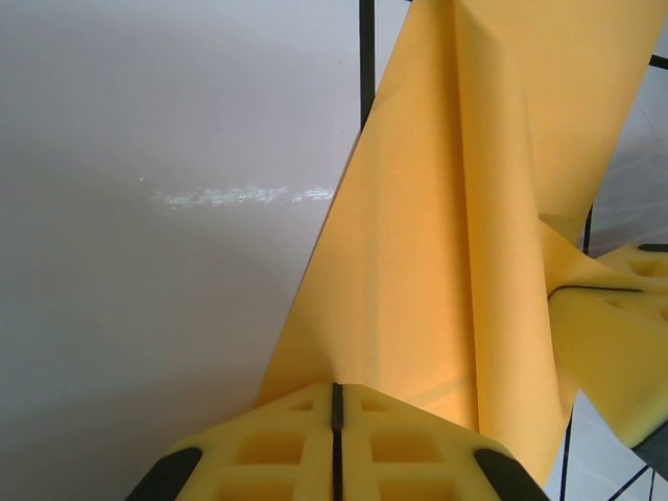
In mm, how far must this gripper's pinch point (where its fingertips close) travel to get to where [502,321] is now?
46

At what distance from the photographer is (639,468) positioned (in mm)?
215

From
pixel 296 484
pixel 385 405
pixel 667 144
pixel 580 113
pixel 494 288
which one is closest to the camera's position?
pixel 296 484

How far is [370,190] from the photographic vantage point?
0.092m

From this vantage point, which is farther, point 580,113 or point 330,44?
point 580,113

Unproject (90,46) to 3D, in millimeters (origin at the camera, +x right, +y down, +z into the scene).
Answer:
(-36, -31, 61)

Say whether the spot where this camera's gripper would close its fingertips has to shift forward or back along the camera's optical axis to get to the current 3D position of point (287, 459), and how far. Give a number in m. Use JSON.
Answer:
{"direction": "back", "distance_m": 0.021}

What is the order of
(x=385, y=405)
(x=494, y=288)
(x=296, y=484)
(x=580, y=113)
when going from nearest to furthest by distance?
(x=296, y=484)
(x=385, y=405)
(x=494, y=288)
(x=580, y=113)

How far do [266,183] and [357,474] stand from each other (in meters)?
0.052

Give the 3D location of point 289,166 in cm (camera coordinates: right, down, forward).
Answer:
(-0.8, -1.7, 8.1)

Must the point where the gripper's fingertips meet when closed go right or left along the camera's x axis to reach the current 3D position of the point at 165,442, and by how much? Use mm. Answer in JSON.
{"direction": "left", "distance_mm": 32}

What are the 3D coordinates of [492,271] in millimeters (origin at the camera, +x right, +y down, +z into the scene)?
(40, 5, 103)

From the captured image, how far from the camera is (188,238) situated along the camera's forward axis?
7.3 cm

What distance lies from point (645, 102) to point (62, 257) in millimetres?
197

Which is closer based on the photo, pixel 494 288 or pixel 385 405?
pixel 385 405

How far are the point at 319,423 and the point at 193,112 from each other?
5.8cm

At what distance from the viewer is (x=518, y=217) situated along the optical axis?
98mm

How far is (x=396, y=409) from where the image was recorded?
77mm

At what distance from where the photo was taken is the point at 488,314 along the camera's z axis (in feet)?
0.349

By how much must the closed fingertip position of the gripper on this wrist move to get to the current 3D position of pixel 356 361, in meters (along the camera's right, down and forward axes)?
(0.004, -0.008, 0.004)

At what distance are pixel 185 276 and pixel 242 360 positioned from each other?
0.069 feet

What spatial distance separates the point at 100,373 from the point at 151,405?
0.011 m

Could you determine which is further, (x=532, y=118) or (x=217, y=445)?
(x=532, y=118)

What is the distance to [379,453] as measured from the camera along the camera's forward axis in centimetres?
7.2

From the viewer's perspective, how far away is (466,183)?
105mm

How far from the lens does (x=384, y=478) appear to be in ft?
0.189
